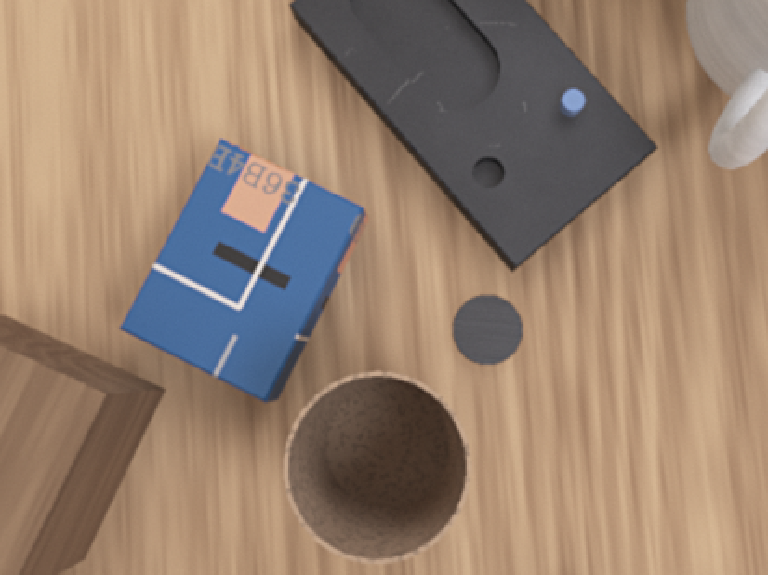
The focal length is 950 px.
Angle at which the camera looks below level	85°
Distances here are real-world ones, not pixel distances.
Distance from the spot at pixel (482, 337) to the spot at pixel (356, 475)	0.056 metres
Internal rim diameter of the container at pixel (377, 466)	0.042 metres
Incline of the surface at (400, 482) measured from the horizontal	0°
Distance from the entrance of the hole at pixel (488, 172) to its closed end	0.006 metres
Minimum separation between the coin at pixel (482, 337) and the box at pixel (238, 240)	0.037 metres
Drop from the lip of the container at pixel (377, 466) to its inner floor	0.062 metres
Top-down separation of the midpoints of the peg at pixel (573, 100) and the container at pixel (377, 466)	0.115 metres
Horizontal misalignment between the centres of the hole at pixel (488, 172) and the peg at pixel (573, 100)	0.032 metres
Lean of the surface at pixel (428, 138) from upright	90°
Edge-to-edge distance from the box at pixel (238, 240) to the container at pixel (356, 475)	0.015 metres
